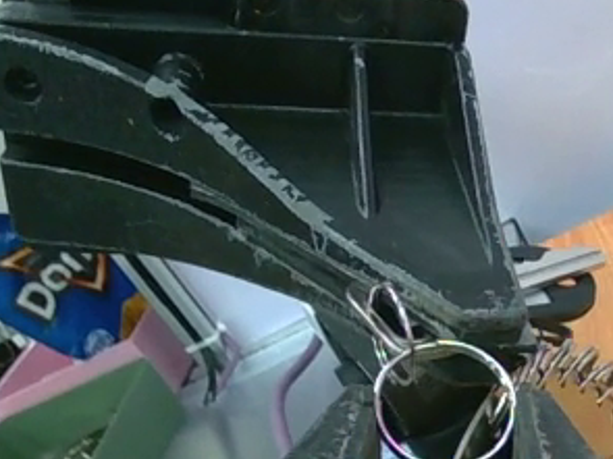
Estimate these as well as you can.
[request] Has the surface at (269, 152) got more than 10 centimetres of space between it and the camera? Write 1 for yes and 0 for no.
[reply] 1
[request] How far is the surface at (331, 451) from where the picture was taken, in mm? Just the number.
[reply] 109
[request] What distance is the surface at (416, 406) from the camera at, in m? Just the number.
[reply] 0.144
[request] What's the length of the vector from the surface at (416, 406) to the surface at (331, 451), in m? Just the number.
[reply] 0.039
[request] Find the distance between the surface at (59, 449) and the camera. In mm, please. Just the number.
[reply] 847
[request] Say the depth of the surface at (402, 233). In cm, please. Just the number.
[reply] 16.2
